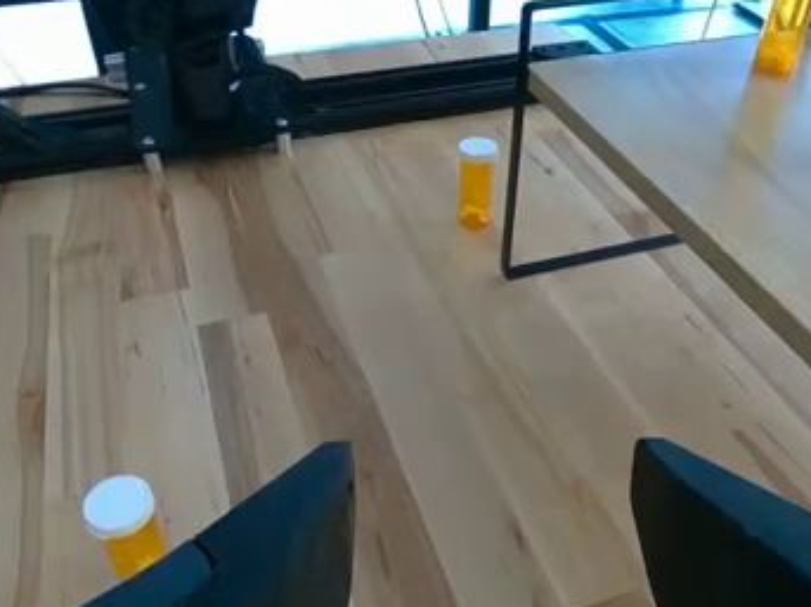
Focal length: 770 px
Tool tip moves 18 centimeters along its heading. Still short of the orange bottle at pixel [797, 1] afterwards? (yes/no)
Yes.
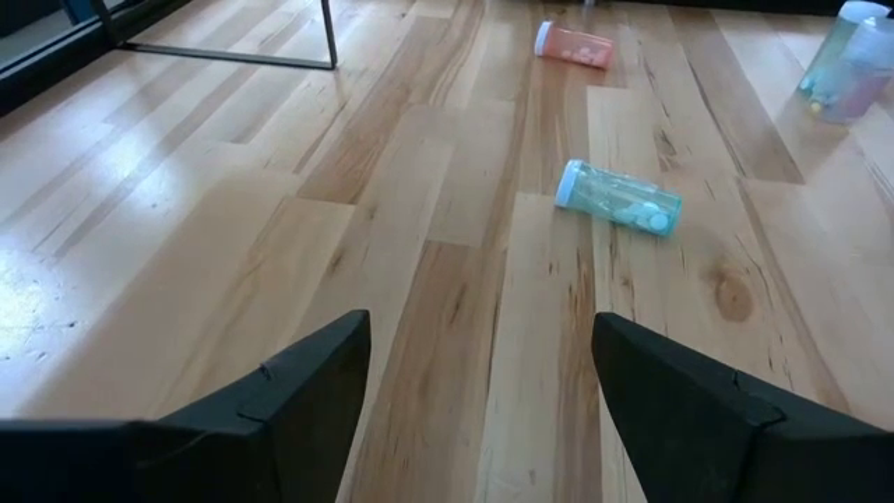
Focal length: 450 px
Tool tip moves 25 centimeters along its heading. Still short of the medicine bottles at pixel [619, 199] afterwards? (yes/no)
No.
